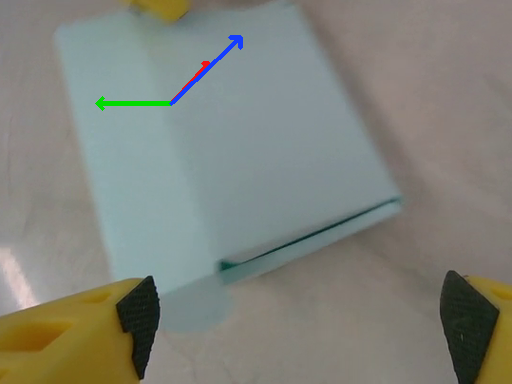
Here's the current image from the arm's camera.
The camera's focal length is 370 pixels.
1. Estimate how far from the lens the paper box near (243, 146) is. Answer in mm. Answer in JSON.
{"estimate_mm": 183}
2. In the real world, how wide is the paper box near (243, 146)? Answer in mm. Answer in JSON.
{"estimate_mm": 144}
